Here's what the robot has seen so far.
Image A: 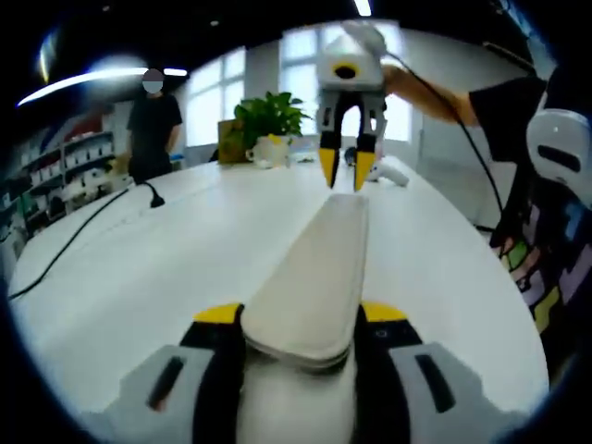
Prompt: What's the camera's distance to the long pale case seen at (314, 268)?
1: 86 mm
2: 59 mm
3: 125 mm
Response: 3

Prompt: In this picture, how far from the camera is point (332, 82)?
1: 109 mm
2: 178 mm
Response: 2

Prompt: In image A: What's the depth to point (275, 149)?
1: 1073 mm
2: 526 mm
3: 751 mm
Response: 3

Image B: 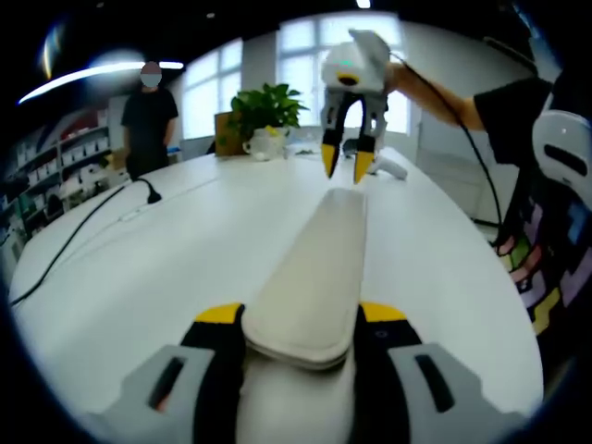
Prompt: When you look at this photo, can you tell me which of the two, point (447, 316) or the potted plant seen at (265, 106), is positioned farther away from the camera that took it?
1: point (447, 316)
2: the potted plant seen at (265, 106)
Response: 2

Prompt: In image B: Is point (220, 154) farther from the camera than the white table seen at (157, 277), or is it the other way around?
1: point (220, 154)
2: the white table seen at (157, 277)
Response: 1

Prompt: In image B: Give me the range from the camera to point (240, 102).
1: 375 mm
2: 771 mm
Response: 2

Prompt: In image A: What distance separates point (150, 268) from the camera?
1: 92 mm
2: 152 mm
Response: 2

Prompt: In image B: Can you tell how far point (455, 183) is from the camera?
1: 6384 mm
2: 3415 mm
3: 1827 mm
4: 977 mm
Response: 3

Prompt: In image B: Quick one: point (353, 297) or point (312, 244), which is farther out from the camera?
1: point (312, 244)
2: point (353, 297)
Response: 1

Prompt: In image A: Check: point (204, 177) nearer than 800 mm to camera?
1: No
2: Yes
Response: 2

